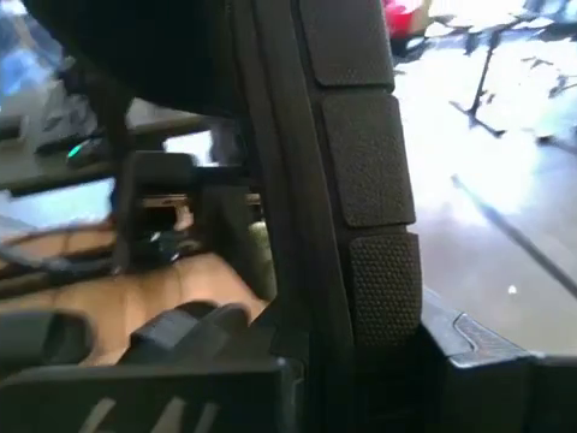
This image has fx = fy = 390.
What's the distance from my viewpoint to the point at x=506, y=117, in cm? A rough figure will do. I'd estimate 329 centimeters.
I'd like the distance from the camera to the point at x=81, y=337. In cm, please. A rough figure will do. Estimated at 7 centimeters.
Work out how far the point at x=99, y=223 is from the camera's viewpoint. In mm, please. Around 919 millimeters.
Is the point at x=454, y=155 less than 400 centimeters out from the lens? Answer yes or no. yes
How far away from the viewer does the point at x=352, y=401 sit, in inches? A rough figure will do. About 3 inches from the camera.
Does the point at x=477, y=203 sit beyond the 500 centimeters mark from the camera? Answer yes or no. no
